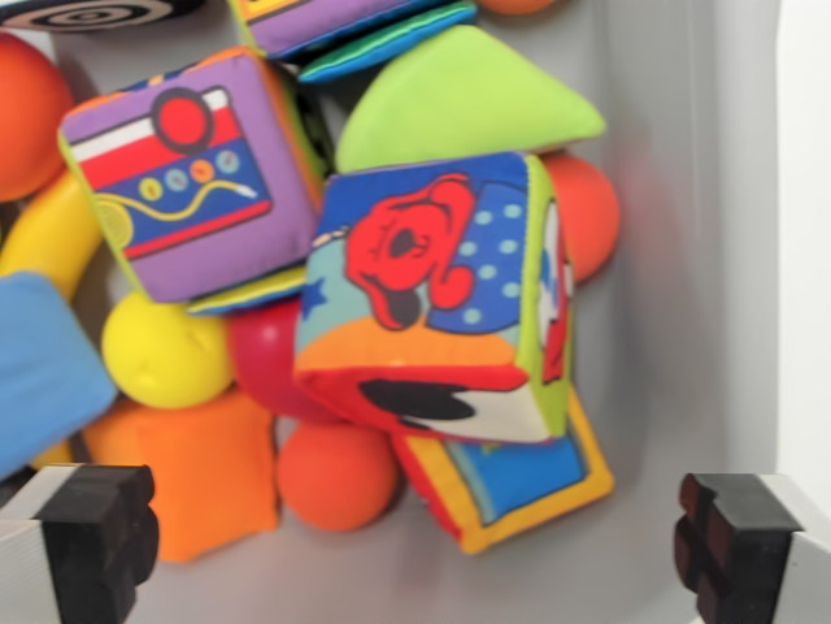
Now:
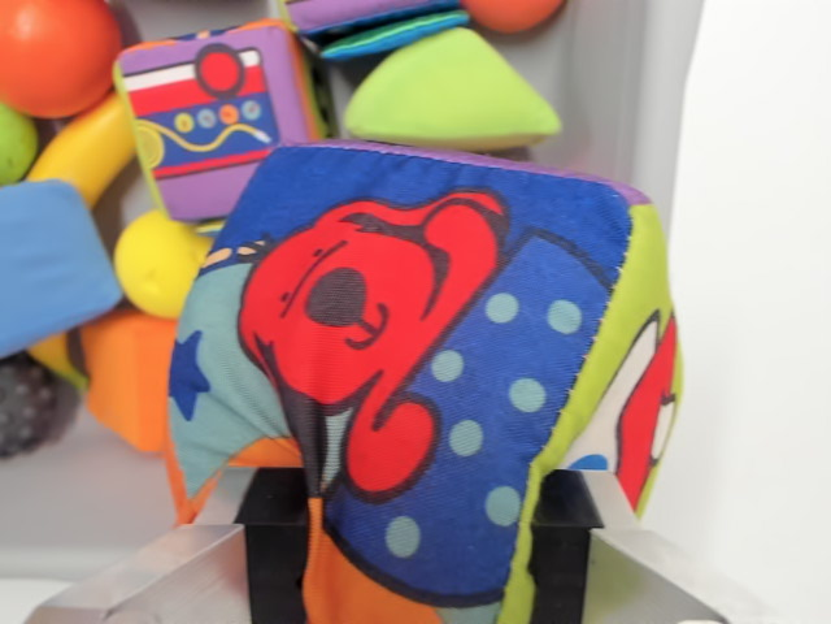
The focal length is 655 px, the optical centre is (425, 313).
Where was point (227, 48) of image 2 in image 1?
[188, 92]
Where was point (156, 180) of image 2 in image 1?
[129, 260]
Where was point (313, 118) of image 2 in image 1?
[304, 158]
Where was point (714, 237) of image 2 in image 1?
[802, 220]
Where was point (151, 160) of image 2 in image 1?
[120, 239]
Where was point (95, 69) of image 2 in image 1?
[44, 138]
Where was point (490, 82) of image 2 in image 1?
[513, 83]
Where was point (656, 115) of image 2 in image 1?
[739, 93]
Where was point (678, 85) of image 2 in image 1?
[764, 51]
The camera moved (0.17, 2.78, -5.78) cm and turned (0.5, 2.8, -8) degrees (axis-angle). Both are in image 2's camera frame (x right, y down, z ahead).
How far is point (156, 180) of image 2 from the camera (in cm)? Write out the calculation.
Same point in image 1: (129, 260)
Lens distortion: small
With the camera's turn undone = (129, 260) rotated by (-0.5, -2.8, 8) degrees = (100, 221)
Parallax in x = 100 - 156 = -56 px
Pixels from centre = 100 - 425 = -325 px
Depth = (focal length * move right - pixels from centre * move ahead) / parallax = (655 * 0.17 - (-325) * (-5.78)) / (-56) = (111.35 - 1878.5) / (-56) = -1767.15 / (-56) = 31.6 cm
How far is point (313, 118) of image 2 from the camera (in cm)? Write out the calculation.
Same point in image 1: (304, 158)
Lens distortion: small
With the camera's turn undone = (304, 158) rotated by (-0.5, -2.8, 8) degrees = (294, 145)
Parallax in y = 145 - 118 = 27 px
Pixels from centre = 145 - 313 = -168 px
Depth = (focal length * move down - pixels from centre * move ahead) / parallax = (655 * 2.78 - (-168) * (-5.78)) / 27 = (1820.9 - 971.04) / 27 = 849.86 / 27 = 31.5 cm
